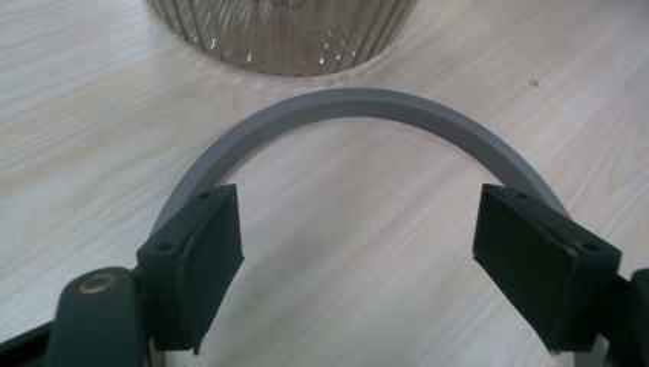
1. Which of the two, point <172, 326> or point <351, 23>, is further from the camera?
point <351, 23>
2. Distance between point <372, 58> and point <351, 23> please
about 5.1 cm
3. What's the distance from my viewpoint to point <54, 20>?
about 17.2 cm
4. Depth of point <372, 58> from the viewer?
about 20.6 cm
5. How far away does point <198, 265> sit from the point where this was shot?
about 7.2 cm
